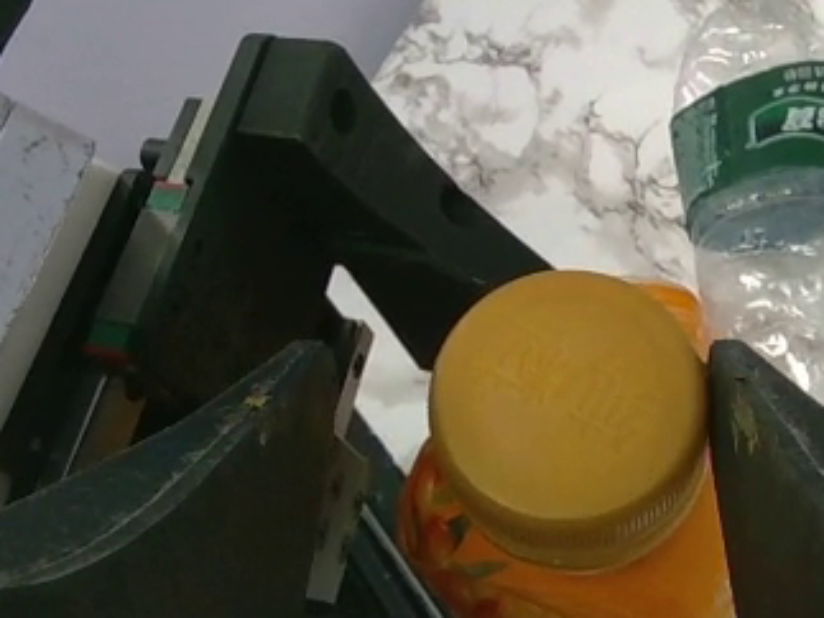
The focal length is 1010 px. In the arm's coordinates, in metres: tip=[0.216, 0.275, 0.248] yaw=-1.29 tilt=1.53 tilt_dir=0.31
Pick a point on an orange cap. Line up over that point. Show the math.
Orange cap: at (570, 397)
Going straight down, the gripper lands at: (516, 367)
Offset right in the picture ≈ 0.010 m
Offset up in the picture ≈ -0.009 m
Picture right, in the arm's axes = (cos(yaw), sin(yaw)) = (cos(-1.29), sin(-1.29)) = (0.277, -0.961)
Picture up, in the arm's axes = (-sin(yaw), cos(yaw)) = (0.961, 0.277)
Move = offset right × picture right + offset up × picture up = 0.010 × (0.277, -0.961) + (-0.009) × (0.961, 0.277) = (-0.006, -0.012) m
New position = tip + move = (0.216, 0.275) + (-0.006, -0.012) = (0.210, 0.263) m
Distance to move = √((-0.006)² + (-0.012)²) = 0.013 m
Already lined up (within 0.02 m)? 0.013 < 0.02, so yes
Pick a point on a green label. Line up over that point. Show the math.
Green label: at (764, 159)
Going straight down, the gripper lands at: (516, 367)
Offset right in the picture ≈ -0.038 m, after correcting for the viewing angle (in raw pixels, the point is right of the landing spot)
Offset up in the picture ≈ 0.176 m
Picture right, in the arm's axes = (cos(yaw), sin(yaw)) = (cos(-1.29), sin(-1.29)) = (0.277, -0.961)
Picture up, in the arm's axes = (-sin(yaw), cos(yaw)) = (0.961, 0.277)
Move = offset right × picture right + offset up × picture up = -0.038 × (0.277, -0.961) + 0.176 × (0.961, 0.277) = (0.159, 0.085) m
New position = tip + move = (0.216, 0.275) + (0.159, 0.085) = (0.375, 0.360) m
Distance to move = √(0.159² + 0.085²) = 0.180 m
Already lined up (within 0.02 m)? 0.180 ≥ 0.02, so no
